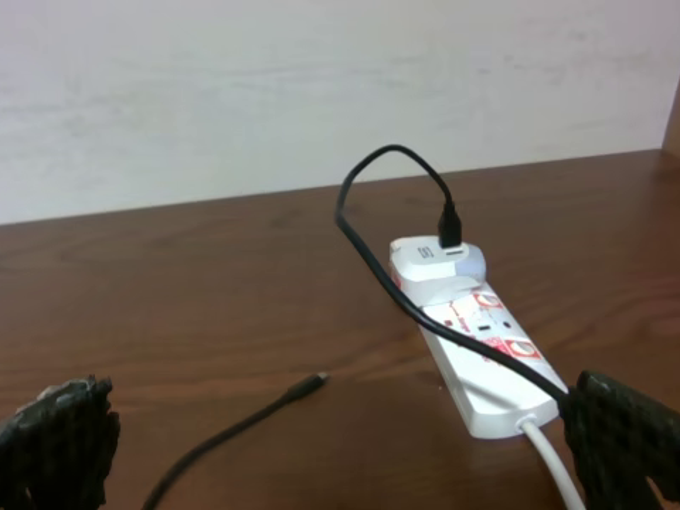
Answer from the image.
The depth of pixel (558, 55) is 56.6 cm.
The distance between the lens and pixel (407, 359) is 33.2 cm.
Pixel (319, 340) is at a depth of 35.5 cm.
